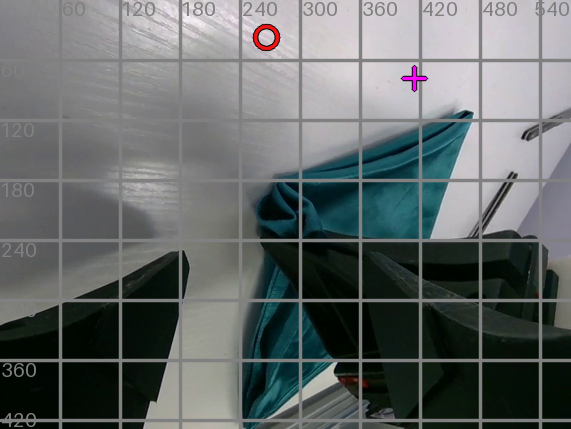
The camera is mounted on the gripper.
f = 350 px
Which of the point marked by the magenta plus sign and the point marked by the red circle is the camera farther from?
the point marked by the magenta plus sign
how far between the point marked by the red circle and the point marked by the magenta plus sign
about 0.126 meters
